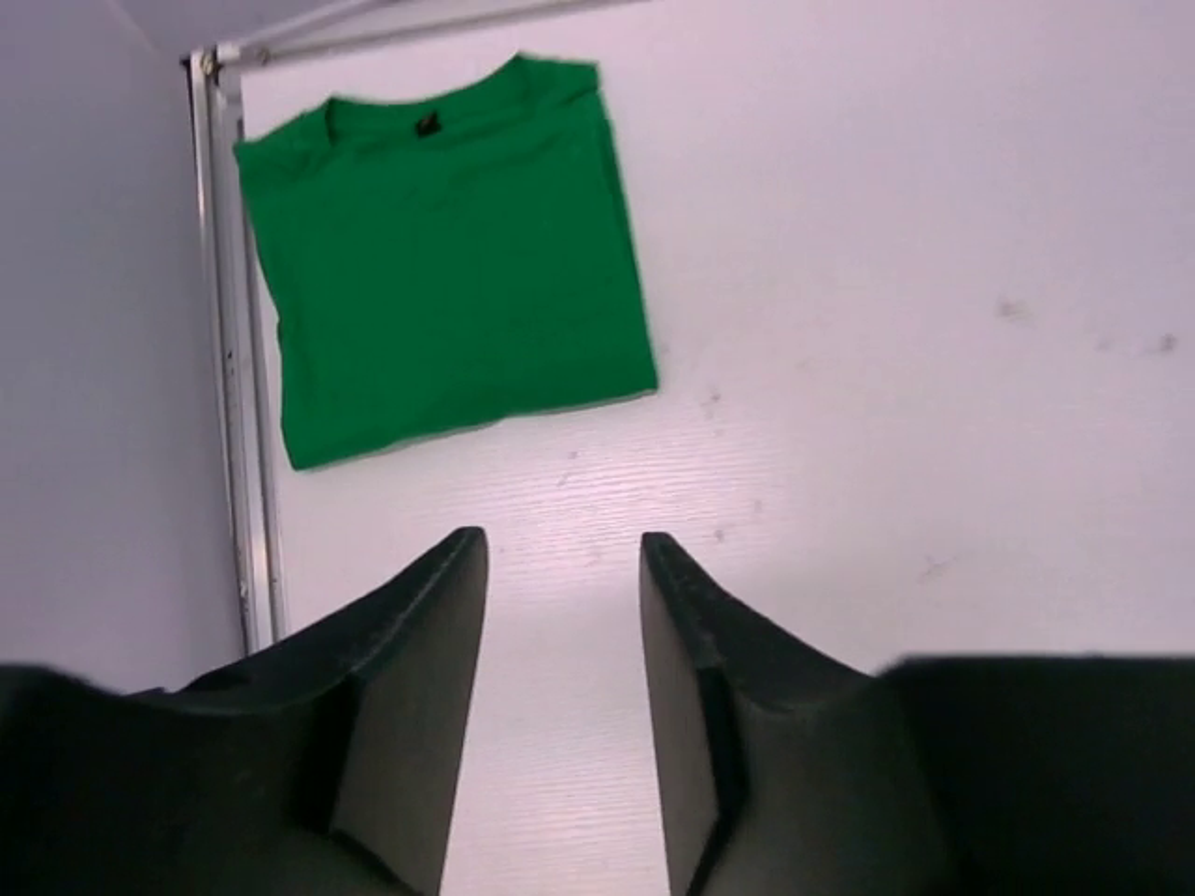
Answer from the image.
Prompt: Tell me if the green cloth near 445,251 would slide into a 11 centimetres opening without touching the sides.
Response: Nope

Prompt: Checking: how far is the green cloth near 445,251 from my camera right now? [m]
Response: Approx. 0.468 metres

